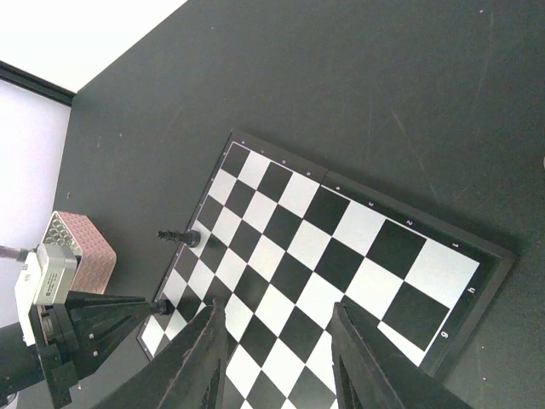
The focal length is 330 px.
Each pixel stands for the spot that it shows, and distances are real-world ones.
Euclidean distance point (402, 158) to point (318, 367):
17.0 cm.
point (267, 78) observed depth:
37.1 cm.
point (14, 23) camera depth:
63.0 cm.
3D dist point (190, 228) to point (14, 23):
60.2 cm.
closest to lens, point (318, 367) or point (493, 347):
Point (493, 347).
